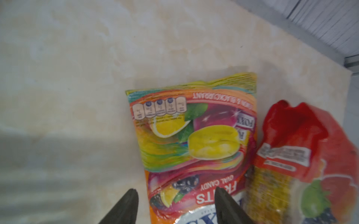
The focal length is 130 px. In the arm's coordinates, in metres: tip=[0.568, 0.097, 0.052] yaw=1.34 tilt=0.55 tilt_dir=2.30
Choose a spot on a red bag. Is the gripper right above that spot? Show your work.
Red bag: at (302, 147)
Spot straight below the gripper: (174, 185)
Offset right in the image ≈ 0.103 m
Offset up in the image ≈ 0.028 m
Image right, in the arm's axes = (cos(yaw), sin(yaw)) = (cos(1.34), sin(1.34)) = (0.229, 0.973)
Image up, in the arm's axes = (-sin(yaw), cos(yaw)) = (-0.973, 0.229)
Move = offset right * image right + offset up * image up = 0.103 * (0.229, 0.973) + 0.028 * (-0.973, 0.229) = (-0.004, 0.107) m
Goal = tip + move = (0.568, 0.097) + (-0.004, 0.107) = (0.564, 0.204) m
Length of the move = sqrt((-0.004)^2 + 0.107^2) = 0.107 m
Lined up (within 0.02 m)? 0.107 >= 0.02, so no
